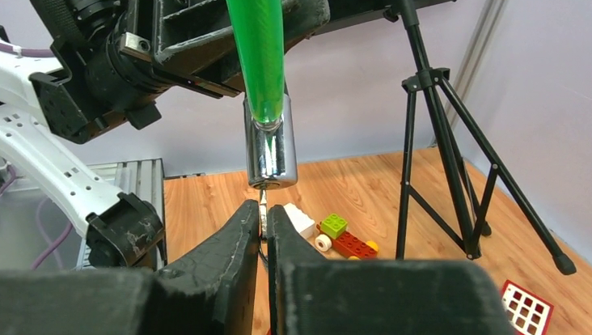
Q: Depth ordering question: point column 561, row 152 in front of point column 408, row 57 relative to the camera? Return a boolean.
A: true
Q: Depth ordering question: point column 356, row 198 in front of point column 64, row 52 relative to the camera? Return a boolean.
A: false
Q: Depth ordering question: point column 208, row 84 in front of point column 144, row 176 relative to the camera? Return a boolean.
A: true
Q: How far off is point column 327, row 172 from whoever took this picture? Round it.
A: 30 inches
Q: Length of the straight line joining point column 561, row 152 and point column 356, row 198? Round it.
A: 15 inches
